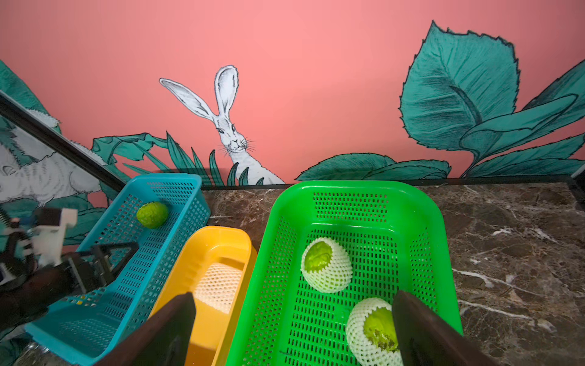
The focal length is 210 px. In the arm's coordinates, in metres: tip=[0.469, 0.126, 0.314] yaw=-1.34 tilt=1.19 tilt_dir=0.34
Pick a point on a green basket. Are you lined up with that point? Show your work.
Green basket: pixel (382, 219)
Going straight down, the gripper lands at: (343, 357)
Error right in the image ~ 0.105 m
Error up in the image ~ 0.188 m
Image right, in the arm's axes = (cos(yaw), sin(yaw)) = (cos(-1.34), sin(-1.34)) = (0.229, -0.973)
Image up, in the arm's axes = (-sin(yaw), cos(yaw)) = (0.973, 0.229)
Move = error right * image right + error up * image up = 0.105 * (0.229, -0.973) + 0.188 * (0.973, 0.229) = (0.207, -0.059) m
Target = tip + move = (0.469, 0.126) + (0.207, -0.059) = (0.676, 0.067) m
Length of the move = sqrt(0.207**2 + (-0.059)**2) = 0.215 m
Lined up (within 0.02 m)? 0.215 >= 0.02, so no
